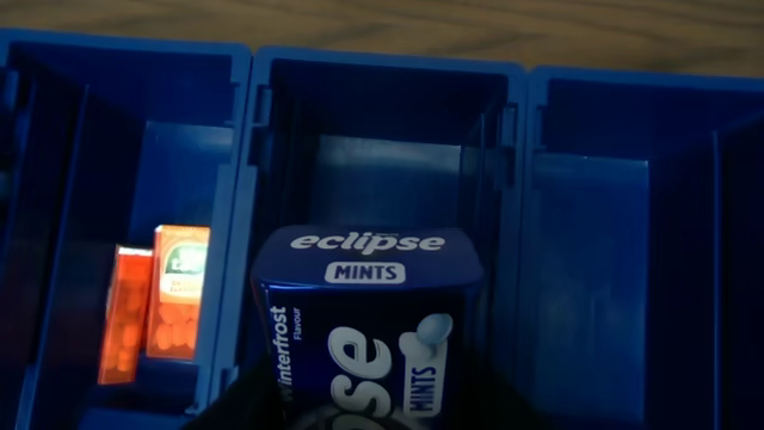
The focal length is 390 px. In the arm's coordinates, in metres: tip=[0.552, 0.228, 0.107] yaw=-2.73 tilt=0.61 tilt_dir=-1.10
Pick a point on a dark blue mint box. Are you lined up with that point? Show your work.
Dark blue mint box: at (363, 323)
Spot straight below the gripper: (381, 338)
Gap right in the picture: about -0.002 m
Gap up in the picture: about 0.011 m
Picture right, in the arm's axes = (cos(yaw), sin(yaw)) = (cos(-2.73), sin(-2.73)) = (-0.916, -0.400)
Picture up, in the arm's axes = (-sin(yaw), cos(yaw)) = (0.400, -0.916)
Move = gap right * picture right + gap up * picture up = -0.002 * (-0.916, -0.400) + 0.011 * (0.400, -0.916) = (0.006, -0.009) m
Goal = tip + move = (0.552, 0.228) + (0.006, -0.009) = (0.558, 0.219) m
Distance to move = sqrt(0.006^2 + (-0.009)^2) = 0.011 m
Lined up (within 0.02 m)? 0.011 < 0.02, so yes
